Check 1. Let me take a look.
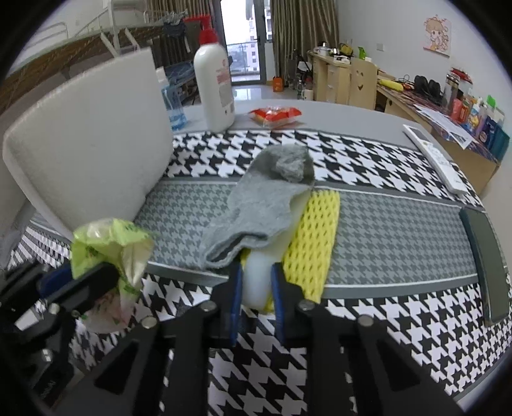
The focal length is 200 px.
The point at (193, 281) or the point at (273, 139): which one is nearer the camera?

The point at (193, 281).

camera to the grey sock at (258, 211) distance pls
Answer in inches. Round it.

6 inches.

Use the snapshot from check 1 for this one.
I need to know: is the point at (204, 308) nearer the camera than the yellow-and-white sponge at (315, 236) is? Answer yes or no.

Yes.

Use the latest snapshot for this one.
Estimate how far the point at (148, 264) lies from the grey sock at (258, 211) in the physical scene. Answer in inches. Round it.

4 inches.

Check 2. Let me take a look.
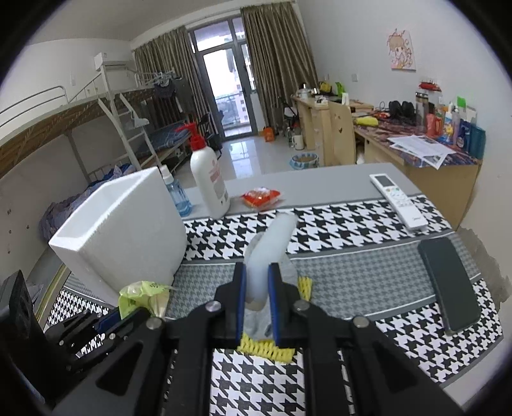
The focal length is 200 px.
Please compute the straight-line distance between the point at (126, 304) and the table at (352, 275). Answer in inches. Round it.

11 inches.

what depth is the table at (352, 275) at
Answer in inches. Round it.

9 inches.

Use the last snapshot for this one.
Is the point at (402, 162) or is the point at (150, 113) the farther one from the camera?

The point at (150, 113).

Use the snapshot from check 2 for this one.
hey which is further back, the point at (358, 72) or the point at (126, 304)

The point at (358, 72).

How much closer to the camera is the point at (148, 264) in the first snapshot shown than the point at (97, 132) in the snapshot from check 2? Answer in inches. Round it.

73 inches.

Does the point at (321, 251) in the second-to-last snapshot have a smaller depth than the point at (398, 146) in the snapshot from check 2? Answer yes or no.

Yes.

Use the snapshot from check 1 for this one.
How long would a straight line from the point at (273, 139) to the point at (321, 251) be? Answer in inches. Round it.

7 inches.

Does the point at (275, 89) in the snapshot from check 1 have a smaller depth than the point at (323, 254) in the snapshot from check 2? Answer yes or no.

No.

